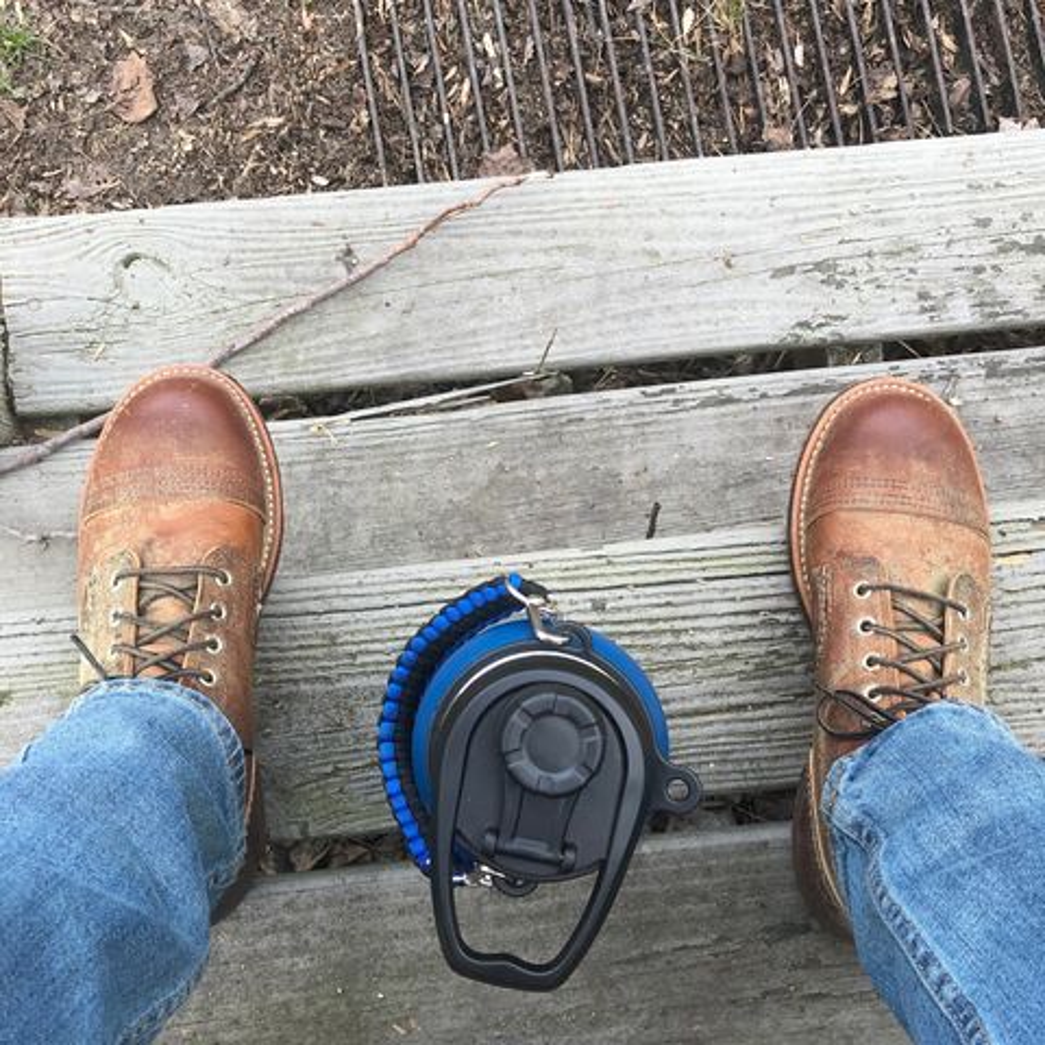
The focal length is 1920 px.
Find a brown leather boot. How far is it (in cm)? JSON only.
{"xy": [882, 586], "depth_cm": 98.6}
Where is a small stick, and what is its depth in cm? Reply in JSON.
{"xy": [358, 271], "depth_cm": 101.9}
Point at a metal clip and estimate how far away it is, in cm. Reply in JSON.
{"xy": [538, 615], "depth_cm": 81.1}
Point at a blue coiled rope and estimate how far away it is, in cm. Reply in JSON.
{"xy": [412, 693], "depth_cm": 87.1}
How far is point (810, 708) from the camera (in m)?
0.98
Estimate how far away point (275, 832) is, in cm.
97.7
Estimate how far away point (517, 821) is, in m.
0.78
